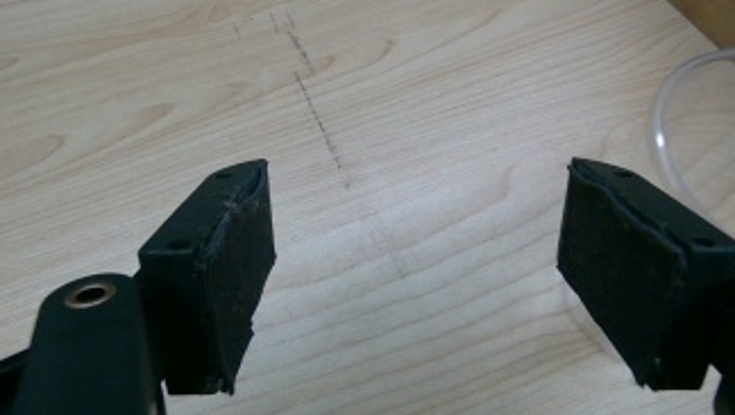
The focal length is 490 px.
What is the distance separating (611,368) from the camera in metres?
0.174

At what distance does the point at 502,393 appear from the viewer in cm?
17.1

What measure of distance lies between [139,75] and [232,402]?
0.168 meters

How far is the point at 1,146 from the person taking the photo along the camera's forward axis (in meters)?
0.228

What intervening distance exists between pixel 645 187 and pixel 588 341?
0.108 meters

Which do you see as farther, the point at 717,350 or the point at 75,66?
the point at 75,66

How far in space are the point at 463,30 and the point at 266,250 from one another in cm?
20.4

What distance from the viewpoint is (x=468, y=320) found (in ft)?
0.602

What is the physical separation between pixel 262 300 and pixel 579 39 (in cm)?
21.0

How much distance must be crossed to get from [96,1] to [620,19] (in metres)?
0.293

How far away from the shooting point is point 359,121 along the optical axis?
0.760 ft

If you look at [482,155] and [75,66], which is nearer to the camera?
[482,155]

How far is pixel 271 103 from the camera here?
0.239 m

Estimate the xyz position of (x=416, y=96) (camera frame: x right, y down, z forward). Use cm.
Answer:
(2.4, -5.4, 23.9)

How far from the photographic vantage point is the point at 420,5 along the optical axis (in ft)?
0.897

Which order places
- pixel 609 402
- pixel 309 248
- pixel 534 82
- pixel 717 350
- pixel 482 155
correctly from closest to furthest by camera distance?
pixel 717 350, pixel 609 402, pixel 309 248, pixel 482 155, pixel 534 82

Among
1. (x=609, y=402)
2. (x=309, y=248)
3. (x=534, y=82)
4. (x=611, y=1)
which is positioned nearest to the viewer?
(x=609, y=402)

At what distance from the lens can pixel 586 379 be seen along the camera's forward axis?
0.565 ft

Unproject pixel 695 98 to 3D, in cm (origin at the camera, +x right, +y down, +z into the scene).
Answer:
(16.3, -5.4, 23.6)

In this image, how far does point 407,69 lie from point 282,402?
6.51 inches

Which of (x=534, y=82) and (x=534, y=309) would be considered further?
(x=534, y=82)

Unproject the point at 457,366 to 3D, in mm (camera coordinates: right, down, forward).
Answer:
(32, 57, 176)

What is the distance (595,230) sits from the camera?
9.3cm
